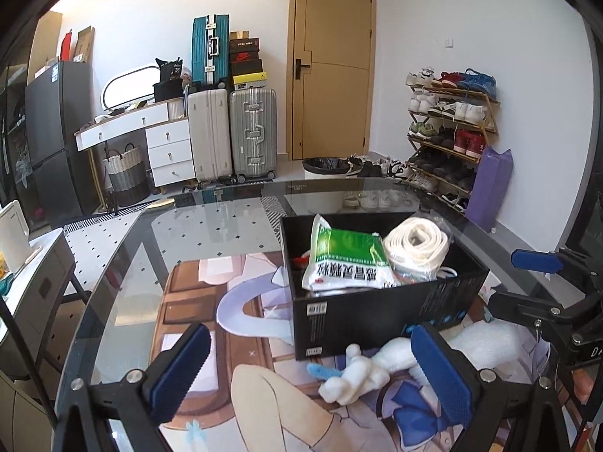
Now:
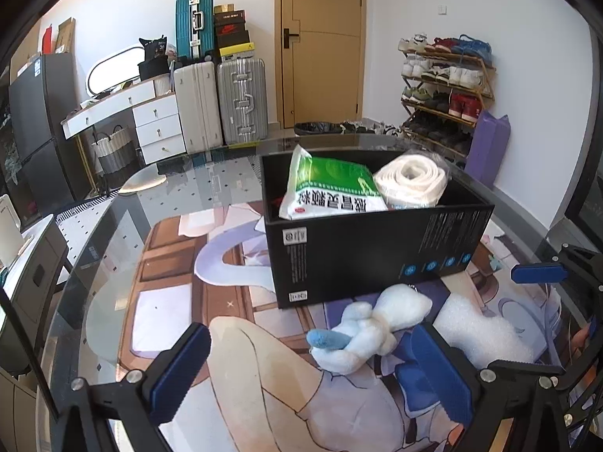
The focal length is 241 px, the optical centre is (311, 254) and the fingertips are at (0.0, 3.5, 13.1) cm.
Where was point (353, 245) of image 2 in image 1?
[363, 312]
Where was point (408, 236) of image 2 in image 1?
[411, 304]
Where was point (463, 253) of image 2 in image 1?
[459, 311]
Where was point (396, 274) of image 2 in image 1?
[399, 332]
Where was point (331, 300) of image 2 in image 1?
[341, 354]
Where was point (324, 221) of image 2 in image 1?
[341, 297]
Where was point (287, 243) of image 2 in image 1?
[309, 314]
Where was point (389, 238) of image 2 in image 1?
[394, 306]
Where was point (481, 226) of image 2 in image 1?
[476, 288]
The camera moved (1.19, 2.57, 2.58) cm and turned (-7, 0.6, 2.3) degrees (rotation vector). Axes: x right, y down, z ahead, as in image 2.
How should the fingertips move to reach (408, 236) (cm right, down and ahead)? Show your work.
Match in image 1: (411, 304)
Lens distortion: too large to triangulate
Estimated depth ≈ 15.1 cm
Right of the camera ≈ 6.4 cm
Down from the camera ≈ -1.2 cm
Offset = (right, down, depth) - fingertips = (6.4, -1.2, 15.1) - (0.0, 3.5, 13.1) = (6.4, -4.7, 2.0) cm
If I closed now, would that point be between the fingertips? no
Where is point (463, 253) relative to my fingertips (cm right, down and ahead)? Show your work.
Match in image 1: (459, 311)
Lens distortion: too large to triangulate
Estimated depth ≈ 17.8 cm
Right of the camera ≈ 13.0 cm
Down from the camera ≈ -0.1 cm
Offset = (right, down, depth) - fingertips = (13.0, -0.1, 17.8) - (0.0, 3.5, 13.1) = (13.0, -3.6, 4.7) cm
If I closed now, would that point be between the fingertips? no
